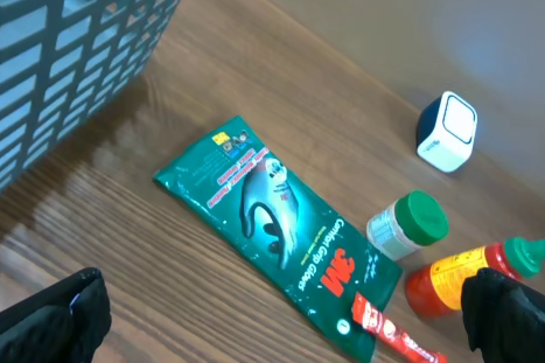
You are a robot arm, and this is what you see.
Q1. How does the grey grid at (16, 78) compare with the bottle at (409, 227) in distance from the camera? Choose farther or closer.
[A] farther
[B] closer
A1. [B]

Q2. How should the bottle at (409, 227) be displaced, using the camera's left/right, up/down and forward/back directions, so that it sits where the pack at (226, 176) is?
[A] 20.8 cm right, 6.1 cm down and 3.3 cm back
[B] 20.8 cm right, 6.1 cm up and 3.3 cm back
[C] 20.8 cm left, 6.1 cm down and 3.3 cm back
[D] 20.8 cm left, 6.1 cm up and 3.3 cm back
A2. [D]

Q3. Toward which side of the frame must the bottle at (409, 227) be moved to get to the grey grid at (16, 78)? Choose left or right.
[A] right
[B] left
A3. [B]

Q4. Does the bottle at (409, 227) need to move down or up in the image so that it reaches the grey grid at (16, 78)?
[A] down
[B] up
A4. [B]

